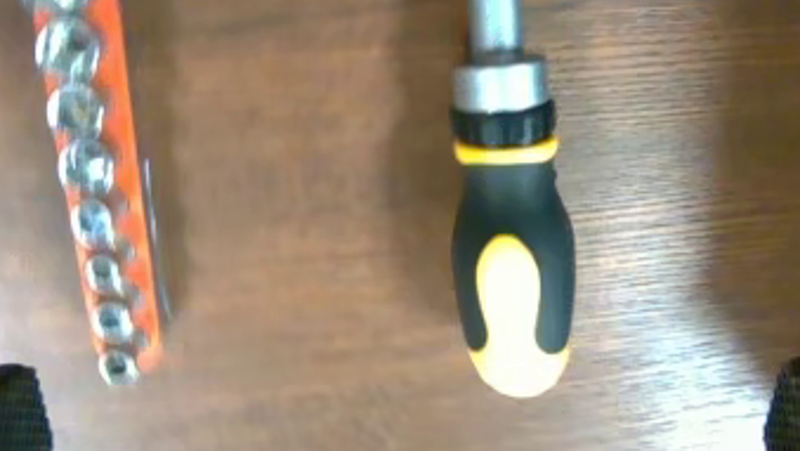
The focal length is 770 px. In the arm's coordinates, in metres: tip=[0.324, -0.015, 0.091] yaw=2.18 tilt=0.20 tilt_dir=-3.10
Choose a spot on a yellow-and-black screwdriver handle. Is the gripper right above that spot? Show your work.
Yellow-and-black screwdriver handle: at (513, 232)
Spot straight below the gripper: (366, 149)
Offset right in the picture: about 0.032 m
Offset up in the picture: about -0.012 m
Picture right, in the arm's axes = (cos(yaw), sin(yaw)) = (cos(2.18), sin(2.18)) = (-0.572, 0.820)
Picture up, in the arm's axes = (-sin(yaw), cos(yaw)) = (-0.820, -0.572)
Move = offset right * picture right + offset up * picture up = 0.032 * (-0.572, 0.820) + (-0.012) * (-0.820, -0.572) = (-0.008, 0.033) m
Goal = tip + move = (0.324, -0.015) + (-0.008, 0.033) = (0.316, 0.018) m
Length of the move = sqrt((-0.008)^2 + 0.033^2) = 0.034 m
Lined up (within 0.02 m)? 0.034 >= 0.02, so no
